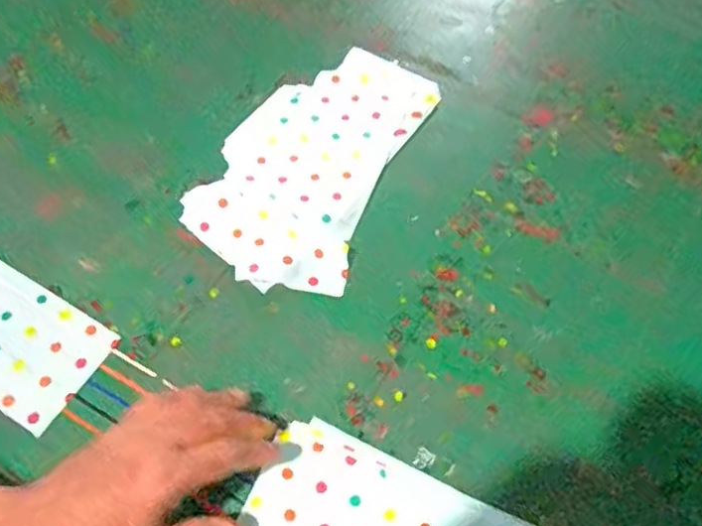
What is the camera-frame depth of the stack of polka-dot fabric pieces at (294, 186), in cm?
66.8
